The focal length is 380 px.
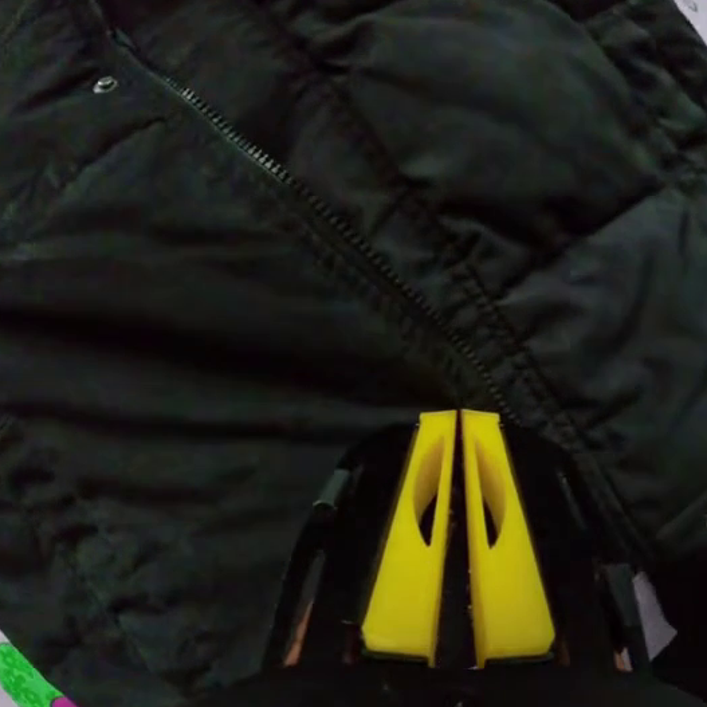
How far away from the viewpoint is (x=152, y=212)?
0.123 metres

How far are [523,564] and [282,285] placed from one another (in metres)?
0.107

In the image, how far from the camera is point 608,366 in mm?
117

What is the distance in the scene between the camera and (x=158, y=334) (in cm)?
12.6

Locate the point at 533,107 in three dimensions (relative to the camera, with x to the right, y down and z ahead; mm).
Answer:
(55, -88, 107)

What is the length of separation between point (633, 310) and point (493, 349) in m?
0.060

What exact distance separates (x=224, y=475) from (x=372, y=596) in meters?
0.086

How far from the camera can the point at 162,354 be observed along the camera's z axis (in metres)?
0.127

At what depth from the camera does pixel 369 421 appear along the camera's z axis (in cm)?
13.0

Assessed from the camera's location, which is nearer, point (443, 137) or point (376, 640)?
point (376, 640)

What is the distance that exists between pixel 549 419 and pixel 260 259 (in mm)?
114

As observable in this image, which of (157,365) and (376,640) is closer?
(376,640)

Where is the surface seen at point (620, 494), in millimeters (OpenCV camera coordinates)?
(103, 53, 114)

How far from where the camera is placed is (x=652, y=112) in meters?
0.124

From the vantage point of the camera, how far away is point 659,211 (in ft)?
0.404

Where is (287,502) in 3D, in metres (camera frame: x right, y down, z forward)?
(-0.026, 0.054, 0.134)

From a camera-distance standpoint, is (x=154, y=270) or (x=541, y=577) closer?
(x=541, y=577)

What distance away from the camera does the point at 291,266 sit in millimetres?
125

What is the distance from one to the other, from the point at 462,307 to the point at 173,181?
0.110m

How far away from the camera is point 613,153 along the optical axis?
4.54 inches

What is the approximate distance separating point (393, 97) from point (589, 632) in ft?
0.501
